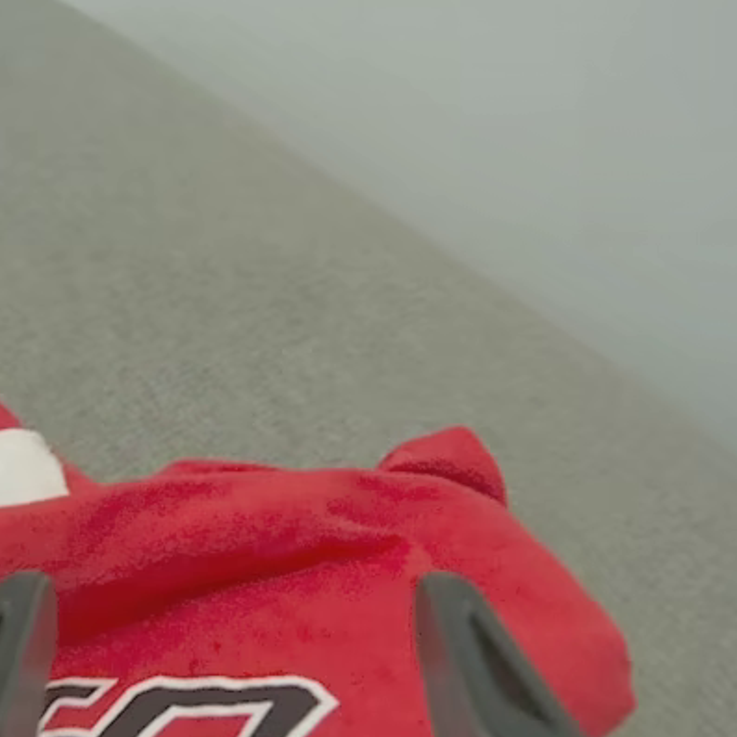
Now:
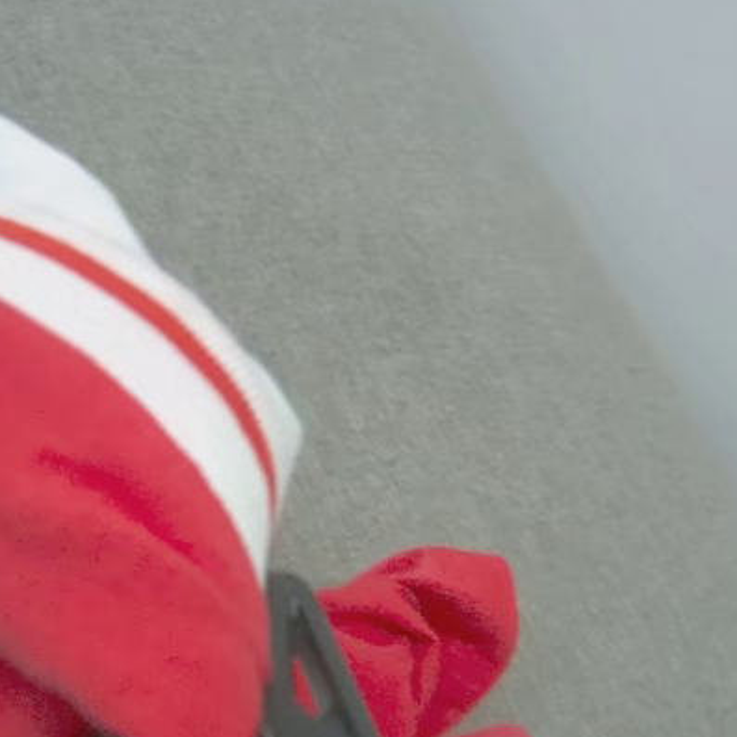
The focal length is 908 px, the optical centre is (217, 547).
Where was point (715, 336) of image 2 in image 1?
[547, 279]
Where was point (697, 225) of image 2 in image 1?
[491, 198]
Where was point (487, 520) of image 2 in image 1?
hidden
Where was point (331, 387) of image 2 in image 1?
[265, 381]
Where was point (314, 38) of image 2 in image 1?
[128, 142]
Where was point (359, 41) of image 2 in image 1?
[164, 135]
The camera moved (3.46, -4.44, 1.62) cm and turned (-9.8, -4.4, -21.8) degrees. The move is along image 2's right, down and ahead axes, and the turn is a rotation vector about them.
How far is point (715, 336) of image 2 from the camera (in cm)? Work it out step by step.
Match in image 1: (547, 279)
Lens distortion: small
With the camera's turn undone = (547, 279) rotated by (9.8, 4.4, 21.8) degrees = (763, 264)
Parallax in y = 264 - 336 = -72 px
Pixels from centre = 264 - 547 = -283 px
Depth = (focal length * move down - pixels from centre * move ahead) / parallax = (908 * (-4.44) - (-283) * 1.62) / (-72) = (-4031.52 - (-458.46)) / (-72) = -3573.06 / (-72) = 49.6 cm
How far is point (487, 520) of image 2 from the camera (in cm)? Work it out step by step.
Match in image 1: hidden, so can't triangulate
Estimated depth ~ 28.5 cm
